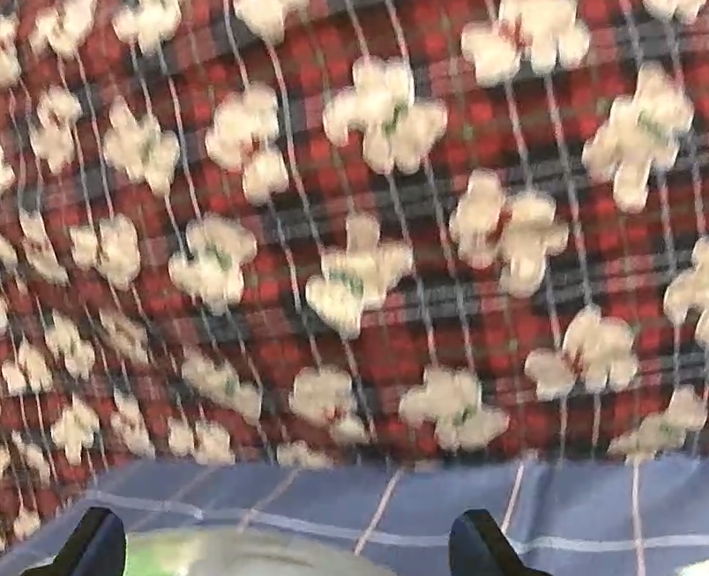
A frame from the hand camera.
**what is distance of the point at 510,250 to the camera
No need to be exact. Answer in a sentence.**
From where the picture was taken, the point at 510,250 is about 13 in away.

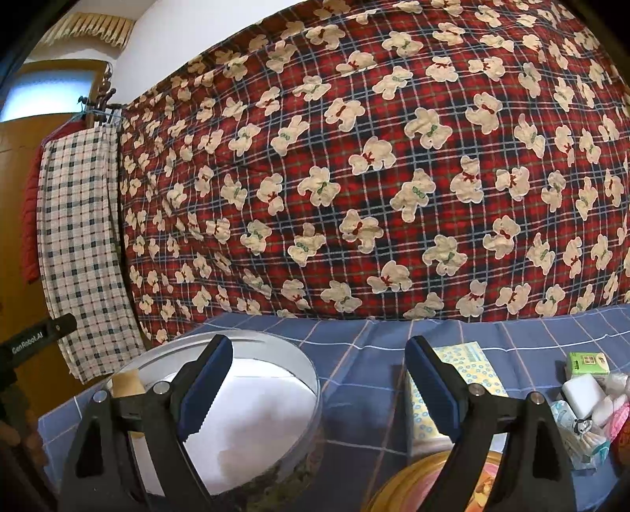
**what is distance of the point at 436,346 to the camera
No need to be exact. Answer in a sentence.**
From where the picture was taken, the point at 436,346 is about 13 in away.

